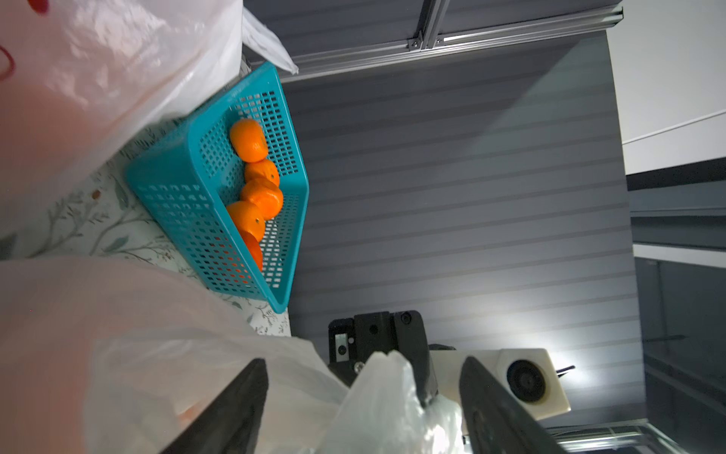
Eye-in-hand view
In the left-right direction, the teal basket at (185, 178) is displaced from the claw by 16.7 cm left.
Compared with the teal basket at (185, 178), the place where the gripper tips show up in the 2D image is lower.
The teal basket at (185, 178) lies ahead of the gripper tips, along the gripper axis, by 17.0 cm.
